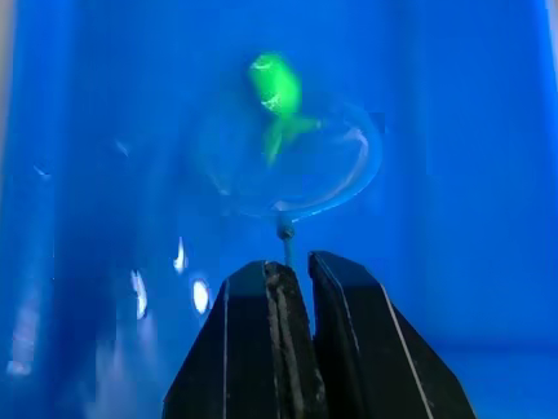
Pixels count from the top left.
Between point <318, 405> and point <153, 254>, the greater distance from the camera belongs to point <153, 254>.
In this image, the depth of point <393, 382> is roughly 6 centimetres.
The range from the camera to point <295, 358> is 7 centimetres.
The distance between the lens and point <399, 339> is 7 centimetres.
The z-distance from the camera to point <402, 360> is 6 centimetres.
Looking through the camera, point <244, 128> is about 19 centimetres away.
